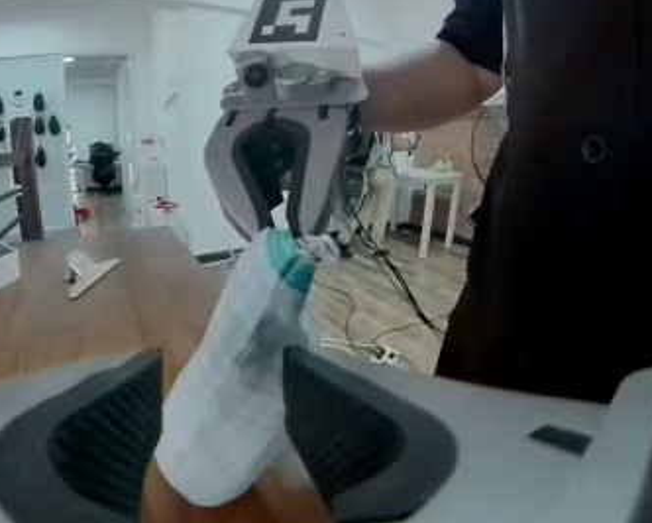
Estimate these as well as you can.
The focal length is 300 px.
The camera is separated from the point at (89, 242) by 63 centimetres.
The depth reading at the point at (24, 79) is 184 centimetres.
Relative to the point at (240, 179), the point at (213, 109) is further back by 183 centimetres.
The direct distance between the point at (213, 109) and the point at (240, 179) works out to 230 centimetres.
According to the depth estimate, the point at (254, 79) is 16 centimetres from the camera.
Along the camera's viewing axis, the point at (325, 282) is 237 centimetres out.
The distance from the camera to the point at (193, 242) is 227 centimetres.
